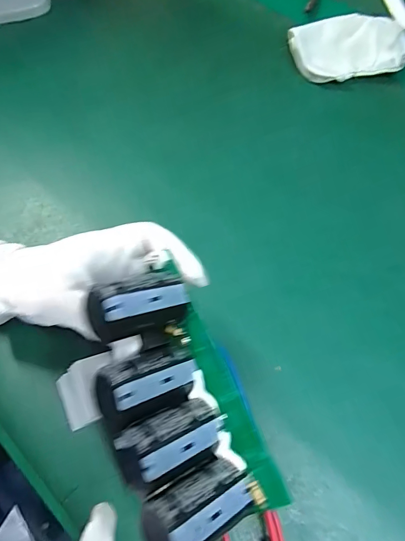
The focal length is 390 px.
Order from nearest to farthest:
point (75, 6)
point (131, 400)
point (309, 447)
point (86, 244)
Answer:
point (131, 400)
point (86, 244)
point (309, 447)
point (75, 6)

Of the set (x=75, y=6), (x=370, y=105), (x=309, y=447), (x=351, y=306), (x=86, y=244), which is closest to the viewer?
(x=86, y=244)

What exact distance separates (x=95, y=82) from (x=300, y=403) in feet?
1.336

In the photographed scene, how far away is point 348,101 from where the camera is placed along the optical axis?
0.423 meters

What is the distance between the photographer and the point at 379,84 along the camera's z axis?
431mm

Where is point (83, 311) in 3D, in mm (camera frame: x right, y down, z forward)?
(-76, 25, 255)

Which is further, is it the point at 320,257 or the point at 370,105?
the point at 370,105

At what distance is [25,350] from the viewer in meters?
0.326

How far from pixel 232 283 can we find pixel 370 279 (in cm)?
12.3

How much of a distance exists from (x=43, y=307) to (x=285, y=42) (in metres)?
0.408

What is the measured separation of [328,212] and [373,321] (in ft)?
0.364

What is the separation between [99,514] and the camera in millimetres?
226

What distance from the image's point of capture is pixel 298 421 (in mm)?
311

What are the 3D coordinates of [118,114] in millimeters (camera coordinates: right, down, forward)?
(-94, -176, 438)

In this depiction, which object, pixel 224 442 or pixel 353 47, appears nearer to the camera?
pixel 224 442

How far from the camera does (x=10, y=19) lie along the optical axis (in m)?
0.476

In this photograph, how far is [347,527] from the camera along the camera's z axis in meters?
0.276

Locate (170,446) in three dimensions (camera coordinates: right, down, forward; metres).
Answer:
(-0.016, 0.092, 0.212)

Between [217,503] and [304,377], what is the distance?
0.456 feet

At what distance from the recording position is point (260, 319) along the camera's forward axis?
13.42 inches

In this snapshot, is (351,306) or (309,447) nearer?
(309,447)

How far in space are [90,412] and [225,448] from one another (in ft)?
0.281

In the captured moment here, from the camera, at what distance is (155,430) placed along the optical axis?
216 mm
